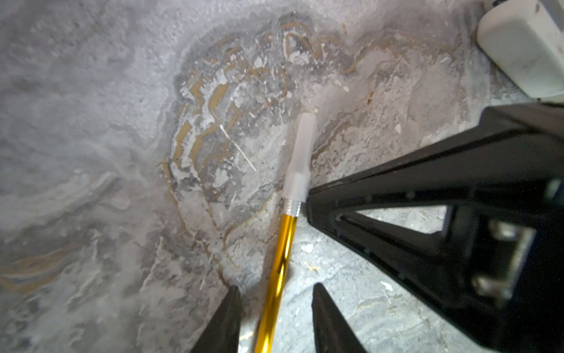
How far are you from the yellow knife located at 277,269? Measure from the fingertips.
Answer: 1.0 cm.
